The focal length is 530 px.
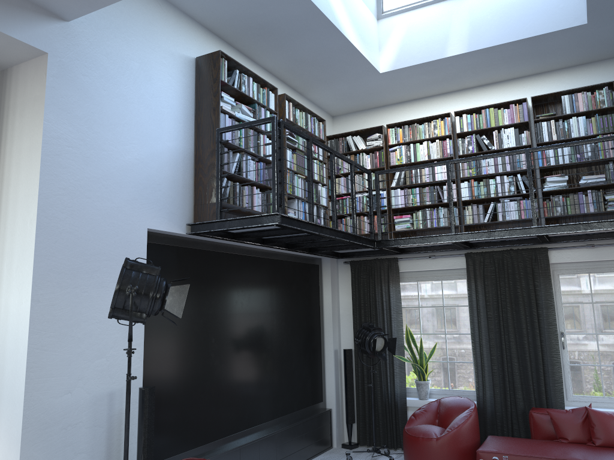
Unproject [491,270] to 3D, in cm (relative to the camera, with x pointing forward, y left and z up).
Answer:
(637, -222, -74)

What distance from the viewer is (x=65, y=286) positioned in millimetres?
3571

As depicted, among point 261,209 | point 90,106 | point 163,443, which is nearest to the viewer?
point 90,106

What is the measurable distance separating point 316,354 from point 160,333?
285 centimetres

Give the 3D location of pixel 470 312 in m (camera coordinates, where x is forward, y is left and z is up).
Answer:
(6.43, -1.99, -1.26)

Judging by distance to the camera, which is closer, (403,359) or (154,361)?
(154,361)

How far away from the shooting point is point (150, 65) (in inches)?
179

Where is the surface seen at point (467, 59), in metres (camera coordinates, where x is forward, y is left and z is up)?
(6.12, -1.85, 1.72)

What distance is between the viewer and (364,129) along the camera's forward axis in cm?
724

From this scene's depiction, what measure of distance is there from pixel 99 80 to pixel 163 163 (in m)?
0.85

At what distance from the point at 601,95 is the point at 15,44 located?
18.9 ft

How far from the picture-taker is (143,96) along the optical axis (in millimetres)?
4421

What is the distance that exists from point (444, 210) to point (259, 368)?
2923 millimetres

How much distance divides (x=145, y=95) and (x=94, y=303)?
176 cm

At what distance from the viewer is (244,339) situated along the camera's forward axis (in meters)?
5.49

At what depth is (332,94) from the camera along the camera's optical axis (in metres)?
7.01

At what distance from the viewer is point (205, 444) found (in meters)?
4.79

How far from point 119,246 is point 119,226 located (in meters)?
0.15

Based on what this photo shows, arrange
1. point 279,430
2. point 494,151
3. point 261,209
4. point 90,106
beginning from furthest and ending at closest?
point 494,151, point 279,430, point 261,209, point 90,106

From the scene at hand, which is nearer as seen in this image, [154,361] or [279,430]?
[154,361]

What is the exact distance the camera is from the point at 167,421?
4.41m

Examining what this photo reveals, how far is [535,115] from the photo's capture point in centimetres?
648

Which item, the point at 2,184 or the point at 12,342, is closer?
the point at 12,342
